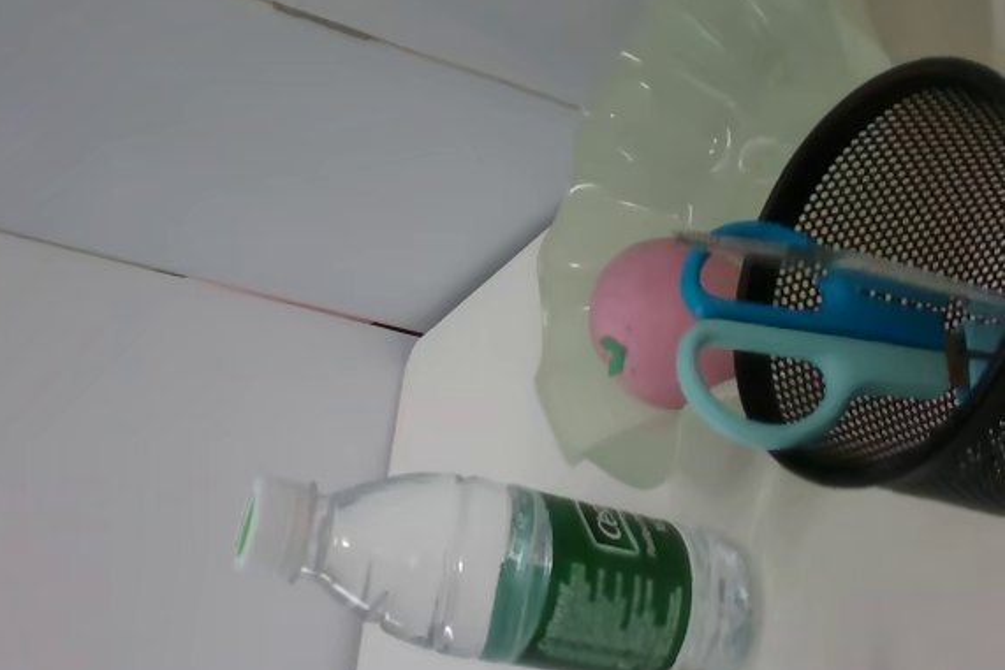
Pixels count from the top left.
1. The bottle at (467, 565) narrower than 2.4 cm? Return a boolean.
False
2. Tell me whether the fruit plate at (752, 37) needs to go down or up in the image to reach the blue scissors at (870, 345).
Down.
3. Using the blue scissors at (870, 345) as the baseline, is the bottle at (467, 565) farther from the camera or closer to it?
Farther.
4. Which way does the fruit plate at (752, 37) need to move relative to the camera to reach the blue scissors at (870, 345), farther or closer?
Closer.
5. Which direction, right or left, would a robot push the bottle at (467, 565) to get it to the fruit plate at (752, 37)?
Right.
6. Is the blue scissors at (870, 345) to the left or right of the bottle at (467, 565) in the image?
Right.
